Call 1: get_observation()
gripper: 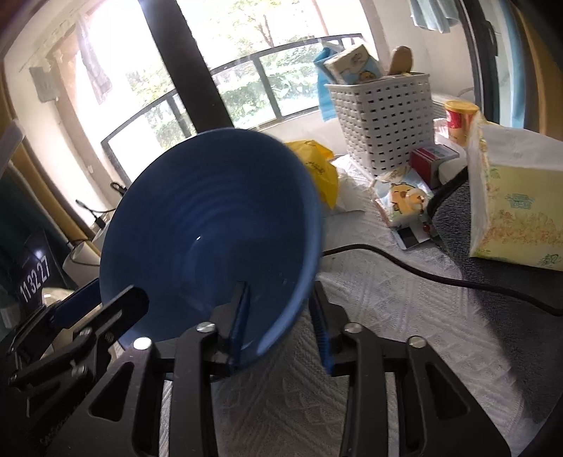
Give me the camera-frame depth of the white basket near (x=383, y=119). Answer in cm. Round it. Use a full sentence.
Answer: In camera coordinates, the white basket near (x=383, y=119) has a depth of 17 centimeters.
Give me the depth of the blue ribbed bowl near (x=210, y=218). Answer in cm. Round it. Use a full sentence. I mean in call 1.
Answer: The range from the camera to the blue ribbed bowl near (x=210, y=218) is 18 centimeters.
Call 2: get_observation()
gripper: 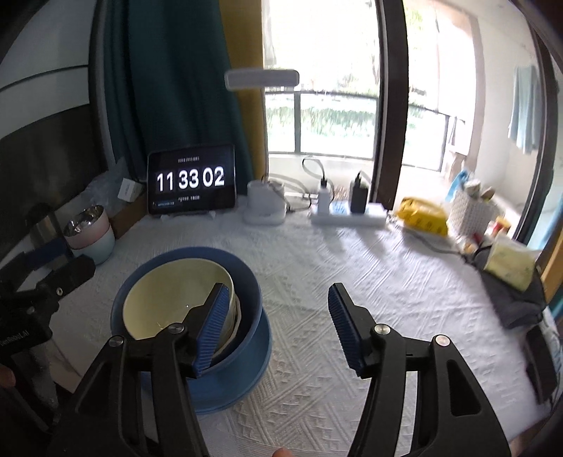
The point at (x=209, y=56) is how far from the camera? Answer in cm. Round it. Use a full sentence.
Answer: The depth of the point at (x=209, y=56) is 36 centimeters.
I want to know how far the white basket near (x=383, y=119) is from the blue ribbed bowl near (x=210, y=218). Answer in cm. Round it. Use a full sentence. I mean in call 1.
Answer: The distance of the white basket near (x=383, y=119) from the blue ribbed bowl near (x=210, y=218) is about 19 centimeters.
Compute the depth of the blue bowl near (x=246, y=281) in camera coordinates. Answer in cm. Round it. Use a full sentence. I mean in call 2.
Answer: Measured from the camera, the blue bowl near (x=246, y=281) is 21 centimeters away.
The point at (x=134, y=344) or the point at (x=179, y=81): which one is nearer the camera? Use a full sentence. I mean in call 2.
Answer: Of the point at (x=134, y=344) and the point at (x=179, y=81), the lower depth value goes to the point at (x=134, y=344).
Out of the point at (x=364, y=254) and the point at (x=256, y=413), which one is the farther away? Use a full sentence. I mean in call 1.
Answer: Depth comparison of the point at (x=364, y=254) and the point at (x=256, y=413): the farther is the point at (x=364, y=254).
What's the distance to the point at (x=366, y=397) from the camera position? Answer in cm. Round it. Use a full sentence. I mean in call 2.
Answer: The camera is separated from the point at (x=366, y=397) by 18 centimeters.
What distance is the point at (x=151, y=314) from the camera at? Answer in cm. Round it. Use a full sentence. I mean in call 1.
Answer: The point at (x=151, y=314) has a depth from the camera of 13 centimeters.
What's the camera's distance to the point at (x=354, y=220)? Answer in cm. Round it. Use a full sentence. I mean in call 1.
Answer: The distance between the lens and the point at (x=354, y=220) is 20 centimeters.
